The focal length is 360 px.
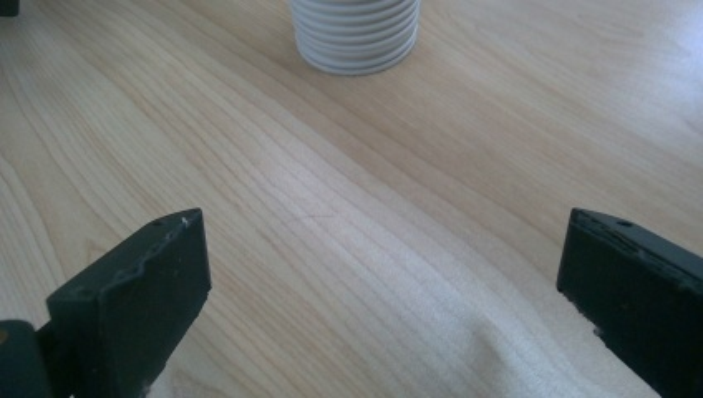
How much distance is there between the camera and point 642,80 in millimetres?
185

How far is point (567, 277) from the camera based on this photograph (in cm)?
8.6

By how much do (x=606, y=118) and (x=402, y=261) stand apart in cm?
12.5

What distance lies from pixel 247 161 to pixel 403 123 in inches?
3.12

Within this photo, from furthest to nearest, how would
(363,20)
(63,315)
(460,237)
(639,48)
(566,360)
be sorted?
(639,48) → (363,20) → (460,237) → (566,360) → (63,315)

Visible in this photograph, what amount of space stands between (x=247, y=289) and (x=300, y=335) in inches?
1.12

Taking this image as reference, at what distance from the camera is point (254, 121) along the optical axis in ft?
0.617

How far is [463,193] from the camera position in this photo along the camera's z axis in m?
0.158

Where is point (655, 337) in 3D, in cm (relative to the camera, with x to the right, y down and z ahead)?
(5.6, 2.6, 6.6)

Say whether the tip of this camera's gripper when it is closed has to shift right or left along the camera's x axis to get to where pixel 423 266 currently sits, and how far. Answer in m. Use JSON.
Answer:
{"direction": "right", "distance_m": 0.020}

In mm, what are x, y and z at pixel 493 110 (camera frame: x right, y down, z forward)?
(72, -45, 182)

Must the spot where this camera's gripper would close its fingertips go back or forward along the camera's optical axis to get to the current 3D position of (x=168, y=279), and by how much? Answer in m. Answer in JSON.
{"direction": "back", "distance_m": 0.041}

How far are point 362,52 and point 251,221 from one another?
0.103 meters

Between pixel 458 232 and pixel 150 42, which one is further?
pixel 150 42

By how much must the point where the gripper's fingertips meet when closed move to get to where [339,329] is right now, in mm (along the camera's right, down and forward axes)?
(-13, 41, 20)

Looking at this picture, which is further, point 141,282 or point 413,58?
point 413,58

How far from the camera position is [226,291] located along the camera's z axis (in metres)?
0.142

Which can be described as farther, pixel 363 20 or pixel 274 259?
pixel 363 20

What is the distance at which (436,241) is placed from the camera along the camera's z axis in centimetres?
14.7

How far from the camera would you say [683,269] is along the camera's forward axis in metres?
0.063

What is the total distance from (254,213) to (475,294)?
0.097m

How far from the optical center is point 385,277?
14.1cm

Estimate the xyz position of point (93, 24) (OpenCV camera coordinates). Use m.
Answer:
(-0.178, -0.121, 0.247)

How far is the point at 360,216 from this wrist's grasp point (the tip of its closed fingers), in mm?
43

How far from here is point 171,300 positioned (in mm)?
72

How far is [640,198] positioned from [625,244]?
104 millimetres

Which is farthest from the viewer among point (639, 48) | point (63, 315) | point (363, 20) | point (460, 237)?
point (639, 48)
